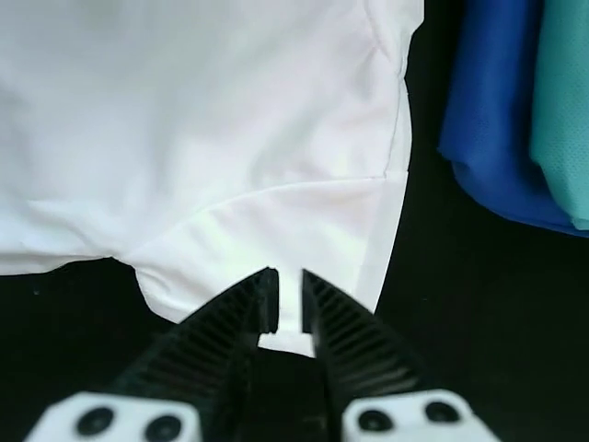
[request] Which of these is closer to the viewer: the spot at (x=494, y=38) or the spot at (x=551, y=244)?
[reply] spot at (x=494, y=38)
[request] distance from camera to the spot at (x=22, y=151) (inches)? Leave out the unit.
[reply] 8
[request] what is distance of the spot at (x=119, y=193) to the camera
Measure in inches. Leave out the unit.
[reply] 9
